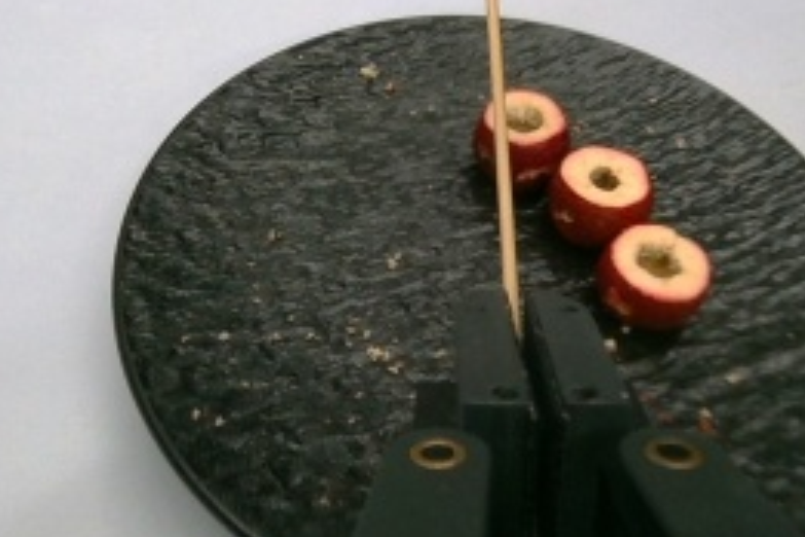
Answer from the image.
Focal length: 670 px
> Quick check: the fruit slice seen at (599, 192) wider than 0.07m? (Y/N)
N
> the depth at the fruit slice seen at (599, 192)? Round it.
Maybe 19cm.
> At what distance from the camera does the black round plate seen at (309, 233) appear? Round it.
I'd estimate 19cm.
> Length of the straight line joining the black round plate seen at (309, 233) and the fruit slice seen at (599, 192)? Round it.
Approximately 8cm.
